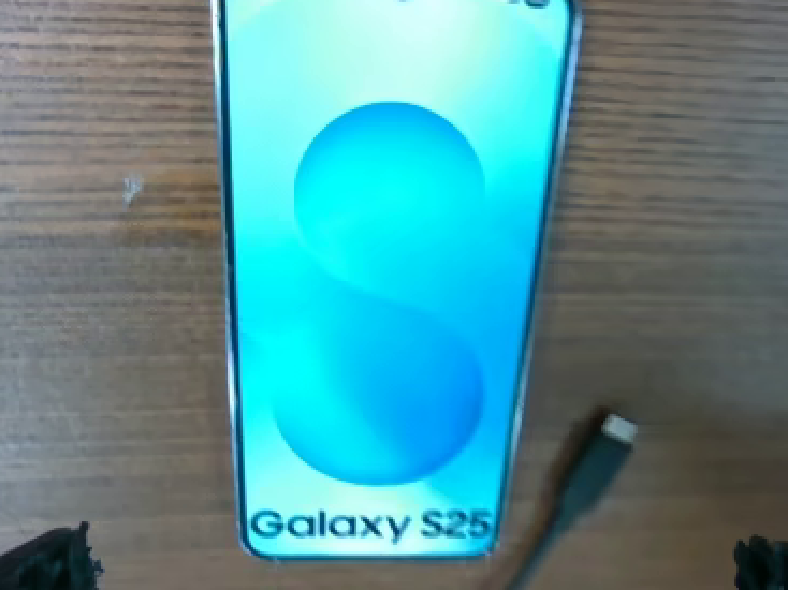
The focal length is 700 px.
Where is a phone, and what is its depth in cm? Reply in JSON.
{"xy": [396, 63], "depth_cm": 13.9}
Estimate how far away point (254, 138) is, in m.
0.142
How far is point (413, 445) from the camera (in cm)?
17.6
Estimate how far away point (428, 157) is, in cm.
14.7
